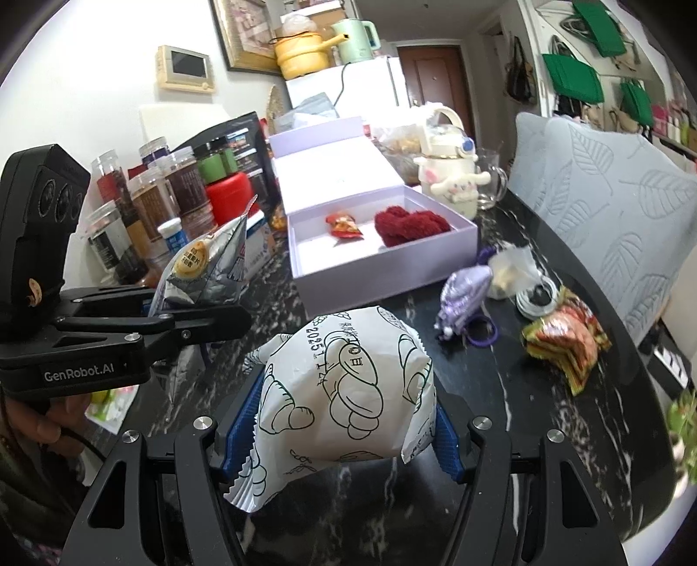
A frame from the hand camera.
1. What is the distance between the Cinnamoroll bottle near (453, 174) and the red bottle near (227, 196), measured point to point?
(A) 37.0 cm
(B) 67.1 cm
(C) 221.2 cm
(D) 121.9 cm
A
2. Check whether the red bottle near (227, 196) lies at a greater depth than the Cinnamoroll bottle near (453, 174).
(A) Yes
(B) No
A
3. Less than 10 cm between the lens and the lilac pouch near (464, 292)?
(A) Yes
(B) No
B
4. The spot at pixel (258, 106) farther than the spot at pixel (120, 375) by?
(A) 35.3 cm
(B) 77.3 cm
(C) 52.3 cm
B
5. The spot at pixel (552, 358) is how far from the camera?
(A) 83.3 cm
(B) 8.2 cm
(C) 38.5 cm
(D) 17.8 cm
D
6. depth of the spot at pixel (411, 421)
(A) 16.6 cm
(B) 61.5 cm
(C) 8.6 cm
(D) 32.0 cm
C
